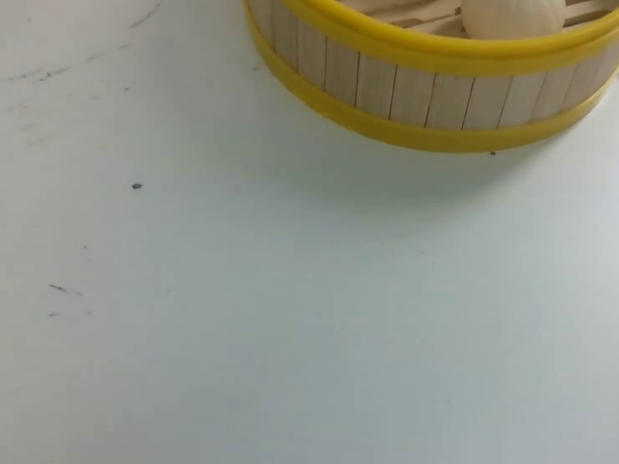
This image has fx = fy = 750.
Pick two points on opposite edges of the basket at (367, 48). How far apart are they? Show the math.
True size ≈ 18.3 cm
Edge pixels: (269, 67), (618, 67)
Apparent size = 618 - 269 = 349 px
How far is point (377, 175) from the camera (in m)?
0.375
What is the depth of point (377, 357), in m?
0.323
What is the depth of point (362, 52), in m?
0.349
